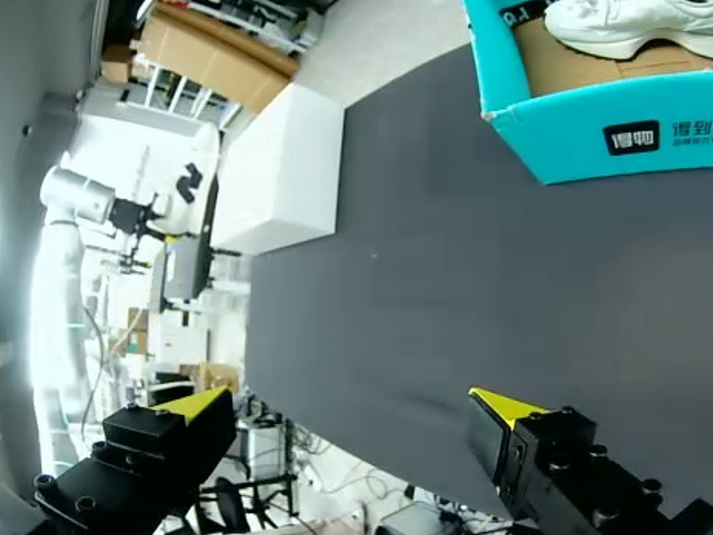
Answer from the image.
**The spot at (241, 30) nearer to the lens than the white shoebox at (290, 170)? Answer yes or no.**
No.

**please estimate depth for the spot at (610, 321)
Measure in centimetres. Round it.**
Approximately 26 cm.

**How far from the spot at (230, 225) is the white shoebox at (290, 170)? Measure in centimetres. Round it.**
Straight line: 24 cm.

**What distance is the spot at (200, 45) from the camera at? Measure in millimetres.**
Its depth is about 2416 mm.

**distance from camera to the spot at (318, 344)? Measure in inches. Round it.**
Estimated at 25 in.

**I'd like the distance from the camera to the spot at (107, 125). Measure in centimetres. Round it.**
That's 344 cm.

